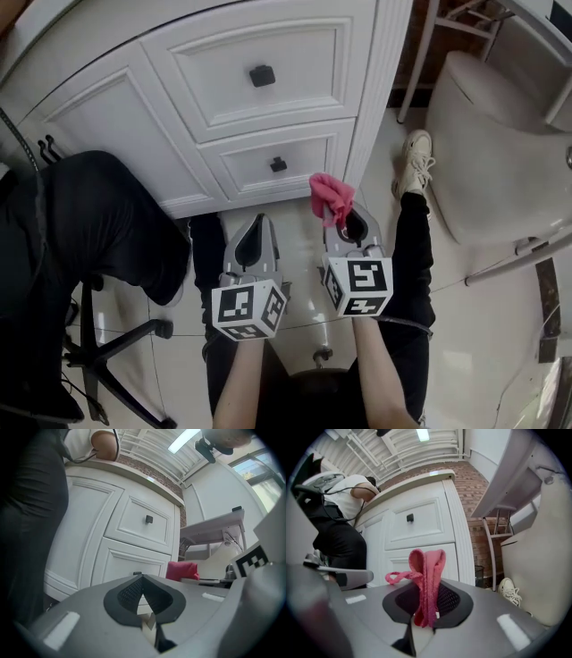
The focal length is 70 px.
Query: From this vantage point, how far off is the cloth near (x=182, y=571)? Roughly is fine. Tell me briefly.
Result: Around 140 mm.
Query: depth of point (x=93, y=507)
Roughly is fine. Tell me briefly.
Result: The camera is 189 mm from point (x=93, y=507).
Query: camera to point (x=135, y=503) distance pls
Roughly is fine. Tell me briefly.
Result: It's 255 mm away.
